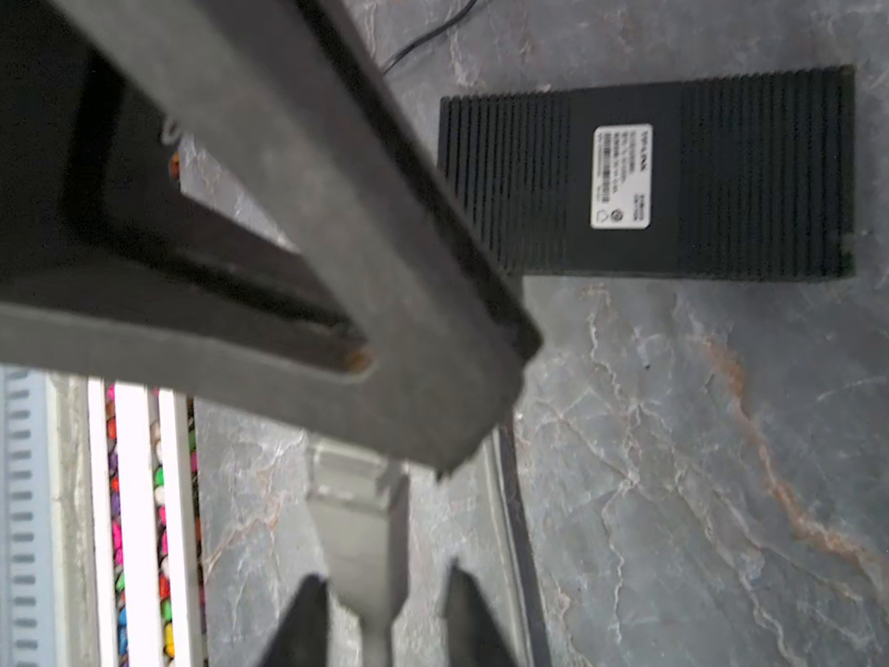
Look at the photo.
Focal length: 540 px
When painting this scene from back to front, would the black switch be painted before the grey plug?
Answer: Yes.
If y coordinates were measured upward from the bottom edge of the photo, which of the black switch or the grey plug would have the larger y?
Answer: The black switch.
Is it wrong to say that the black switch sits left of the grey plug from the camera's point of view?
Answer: Yes.
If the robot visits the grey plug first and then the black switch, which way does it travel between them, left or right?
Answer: Right.
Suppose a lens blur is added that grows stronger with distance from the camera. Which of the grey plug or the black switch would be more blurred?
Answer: The black switch.
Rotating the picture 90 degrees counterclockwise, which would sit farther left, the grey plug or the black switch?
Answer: The black switch.
